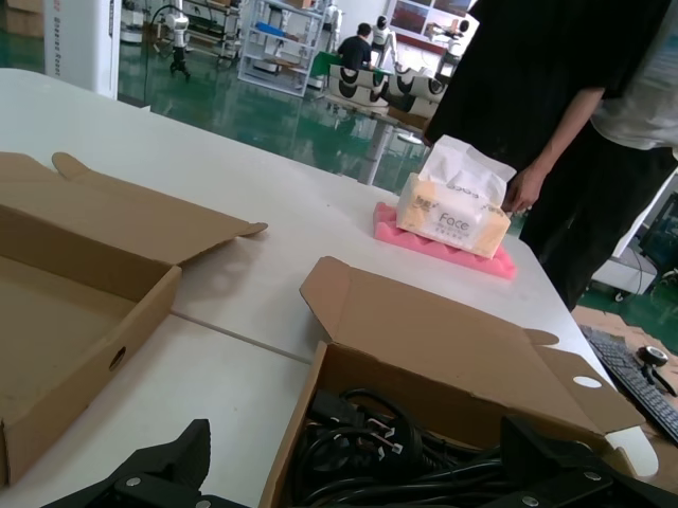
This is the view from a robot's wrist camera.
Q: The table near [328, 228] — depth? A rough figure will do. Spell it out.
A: twenty-six inches
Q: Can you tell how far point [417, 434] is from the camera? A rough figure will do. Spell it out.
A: eleven inches
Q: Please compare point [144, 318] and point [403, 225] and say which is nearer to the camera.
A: point [144, 318]
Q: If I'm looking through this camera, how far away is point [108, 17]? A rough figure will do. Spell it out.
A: ninety-five inches
